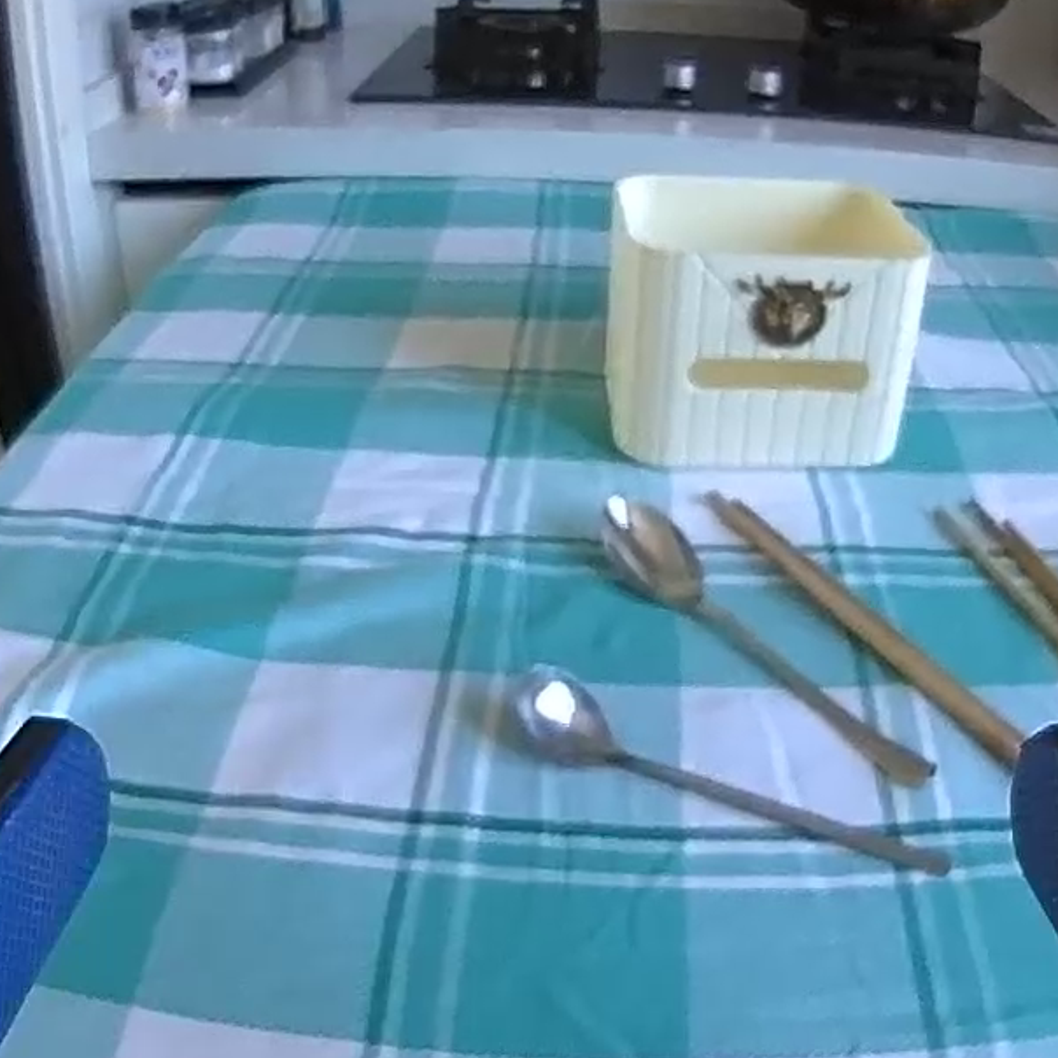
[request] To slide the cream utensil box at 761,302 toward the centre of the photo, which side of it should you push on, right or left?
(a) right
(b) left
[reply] a
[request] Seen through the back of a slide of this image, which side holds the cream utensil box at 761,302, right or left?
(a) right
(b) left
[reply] b
